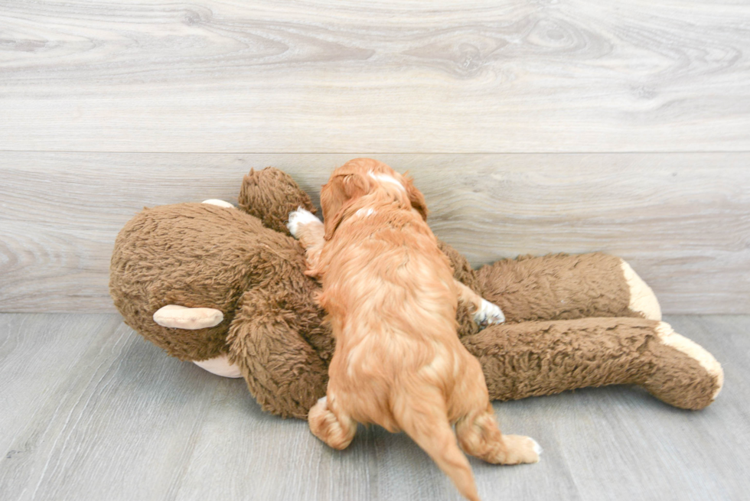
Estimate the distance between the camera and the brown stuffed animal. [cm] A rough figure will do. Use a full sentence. In camera coordinates, the brown stuffed animal has a depth of 68 centimeters.
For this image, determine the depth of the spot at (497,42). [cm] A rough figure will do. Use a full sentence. The estimated depth of the spot at (497,42) from the camera is 72 centimeters.
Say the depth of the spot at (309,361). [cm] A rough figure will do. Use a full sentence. The photo places the spot at (309,361) at a depth of 69 centimeters.
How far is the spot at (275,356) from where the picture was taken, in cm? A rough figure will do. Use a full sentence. Relative to the camera, the spot at (275,356) sits at a depth of 68 centimeters.
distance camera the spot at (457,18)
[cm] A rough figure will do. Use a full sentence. The camera sees the spot at (457,18) at a depth of 71 centimeters.
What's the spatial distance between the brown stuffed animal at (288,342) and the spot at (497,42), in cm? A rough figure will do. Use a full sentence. From the brown stuffed animal at (288,342) to the spot at (497,42) it is 40 centimeters.
